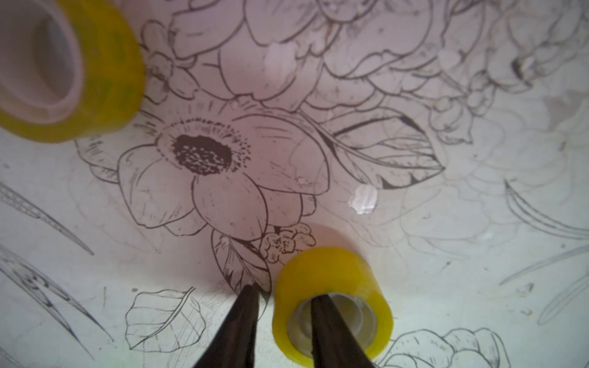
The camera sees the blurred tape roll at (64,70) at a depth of 0.072 m.
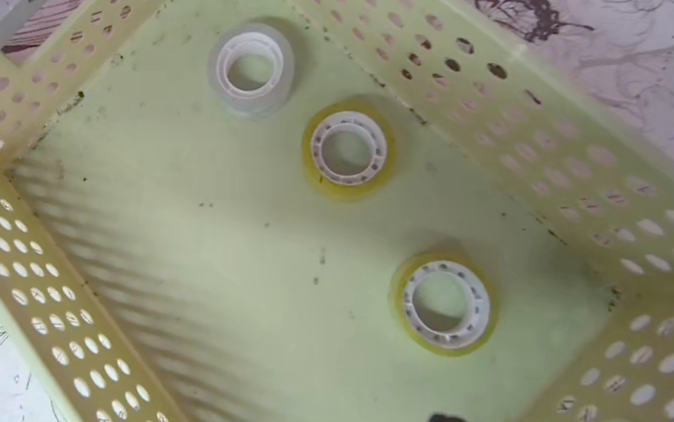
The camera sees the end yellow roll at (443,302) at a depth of 0.280 m.
